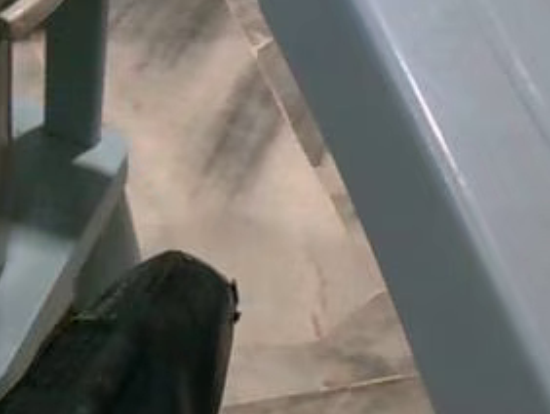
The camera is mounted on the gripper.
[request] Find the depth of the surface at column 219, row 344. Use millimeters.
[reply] About 98 mm
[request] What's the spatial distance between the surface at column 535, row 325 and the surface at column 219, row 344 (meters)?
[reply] About 0.07 m
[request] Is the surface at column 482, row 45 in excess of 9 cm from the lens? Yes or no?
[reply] Yes
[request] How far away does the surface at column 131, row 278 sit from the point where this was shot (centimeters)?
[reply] About 9 cm
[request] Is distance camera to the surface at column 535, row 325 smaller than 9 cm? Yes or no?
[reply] No
